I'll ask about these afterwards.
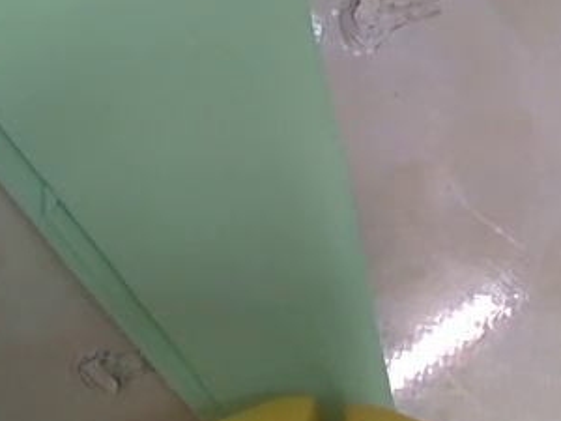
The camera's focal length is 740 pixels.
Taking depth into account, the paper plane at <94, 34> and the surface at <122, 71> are 0.5 centimetres apart.
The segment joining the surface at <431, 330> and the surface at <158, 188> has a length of 4.1 centimetres.
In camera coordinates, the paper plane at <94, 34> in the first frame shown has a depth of 8.3 centimetres.
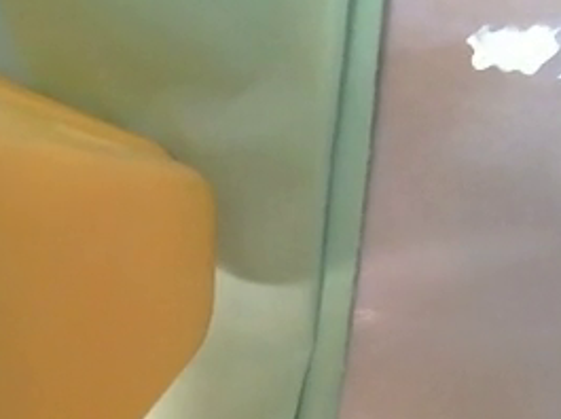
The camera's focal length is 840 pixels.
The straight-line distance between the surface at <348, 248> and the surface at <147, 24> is 2.9 centimetres.
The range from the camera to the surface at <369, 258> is 7.2 centimetres.
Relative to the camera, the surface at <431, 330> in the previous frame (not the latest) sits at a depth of 9.9 centimetres.
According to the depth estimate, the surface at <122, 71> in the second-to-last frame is 8.5 centimetres from the camera.
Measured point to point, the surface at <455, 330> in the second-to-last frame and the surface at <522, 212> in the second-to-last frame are 1.9 centimetres apart.
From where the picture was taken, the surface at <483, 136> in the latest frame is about 6.6 centimetres away.
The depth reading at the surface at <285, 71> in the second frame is 7.4 centimetres.
